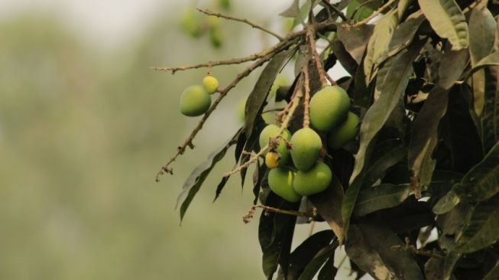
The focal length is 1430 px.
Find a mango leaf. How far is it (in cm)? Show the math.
Location: (377, 123)
Endpoints: (345, 229), (416, 43)
Apparent span = sqrt((416 - 345)**2 + (229 - 43)**2) = 199 px
Actual span ~ 26.6 cm
Depth = focal length * actual span / apparent span = 1430 * 26.6 / 199 = 191.1 cm
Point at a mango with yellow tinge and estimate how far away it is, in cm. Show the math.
Location: (328, 108)
Endpoints: (315, 128), (341, 88)
Apparent span = sqrt((341 - 315)**2 + (128 - 88)**2) = 48 px
Actual span ~ 6.6 cm
Depth = focal length * actual span / apparent span = 1430 * 6.6 / 48 = 196.6 cm
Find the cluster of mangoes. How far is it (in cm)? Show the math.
Location: (308, 145)
Endpoints: (276, 193), (346, 93)
Apparent span = sqrt((346 - 276)**2 + (193 - 93)**2) = 122 px
Actual span ~ 17.2 cm
Depth = focal length * actual span / apparent span = 1430 * 17.2 / 122 = 201.6 cm
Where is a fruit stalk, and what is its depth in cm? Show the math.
Location: (214, 107)
Endpoints: (156, 180), (295, 40)
Apparent span = sqrt((295 - 156)**2 + (180 - 40)**2) = 197 px
Actual span ~ 30.4 cm
Depth = focal length * actual span / apparent span = 1430 * 30.4 / 197 = 220.7 cm
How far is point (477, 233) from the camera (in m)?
1.865
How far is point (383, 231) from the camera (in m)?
2.033
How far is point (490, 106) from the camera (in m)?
1.860
